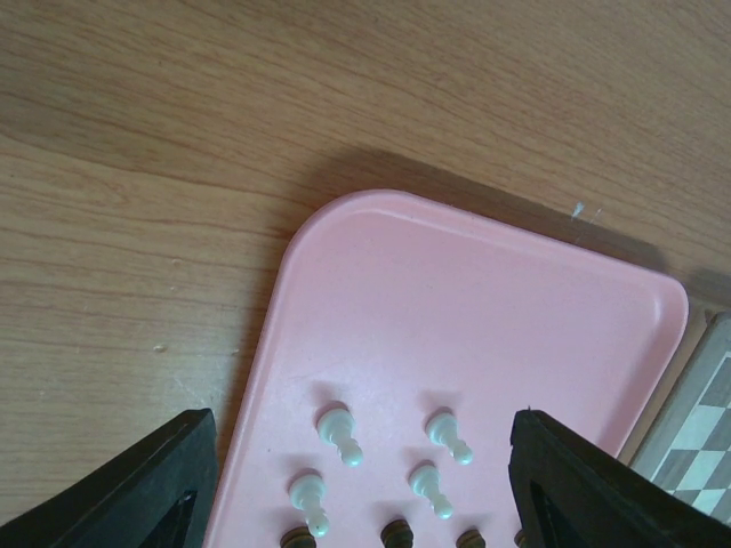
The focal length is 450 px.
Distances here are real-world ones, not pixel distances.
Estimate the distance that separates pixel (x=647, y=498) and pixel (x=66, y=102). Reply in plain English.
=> distance from pixel (x=647, y=498) to pixel (x=66, y=102) is roughly 5.9 inches
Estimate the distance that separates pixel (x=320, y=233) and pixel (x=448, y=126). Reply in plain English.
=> distance from pixel (x=320, y=233) to pixel (x=448, y=126) is roughly 2.4 inches
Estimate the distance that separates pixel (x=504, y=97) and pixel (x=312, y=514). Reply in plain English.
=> distance from pixel (x=504, y=97) to pixel (x=312, y=514) is roughly 7.0 inches
